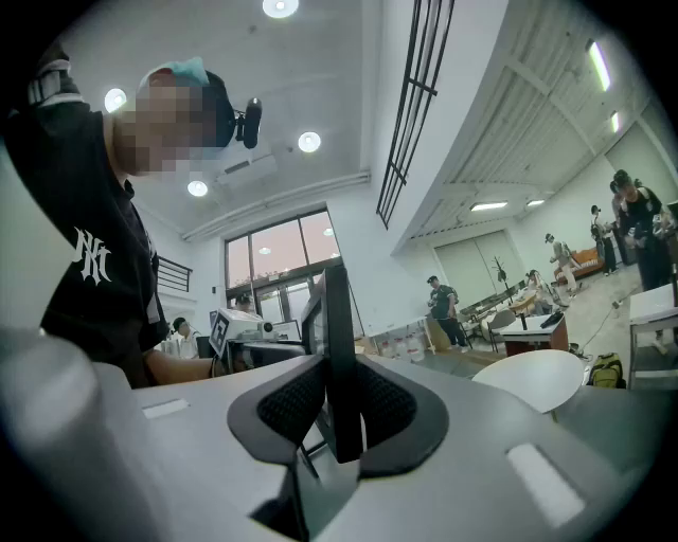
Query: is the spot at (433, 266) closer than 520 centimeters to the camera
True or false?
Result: true
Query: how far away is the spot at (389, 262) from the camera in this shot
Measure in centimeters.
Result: 388 centimeters
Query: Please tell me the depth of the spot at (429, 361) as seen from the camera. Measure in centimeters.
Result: 242 centimeters
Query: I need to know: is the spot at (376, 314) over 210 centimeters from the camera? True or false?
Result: true
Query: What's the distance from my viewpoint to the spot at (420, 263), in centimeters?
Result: 385 centimeters
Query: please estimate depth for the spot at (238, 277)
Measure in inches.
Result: 167 inches
